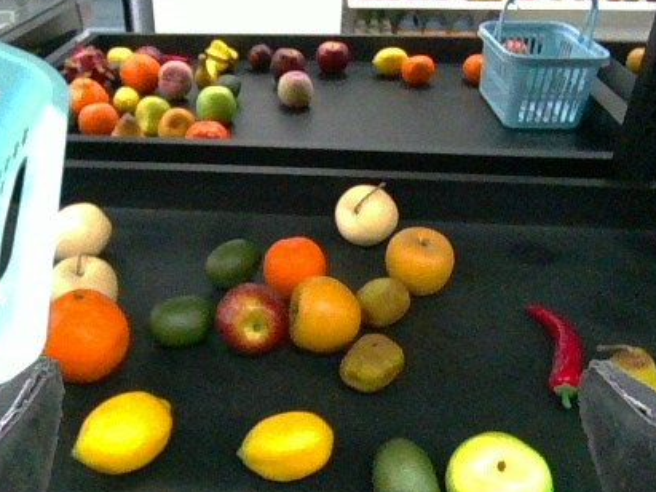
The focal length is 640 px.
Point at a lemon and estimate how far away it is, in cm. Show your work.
Location: (288, 446)
Edge pixels: (240, 446), (332, 446)
Apparent size = 332 - 240 = 92 px
Physical size ~ 8.5 cm
Distance = focal length * physical size / apparent size = 640 * 8.5 / 92 = 59.1 cm
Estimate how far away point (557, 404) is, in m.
0.660
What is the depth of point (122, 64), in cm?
164.0
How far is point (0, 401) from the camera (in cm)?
8.7
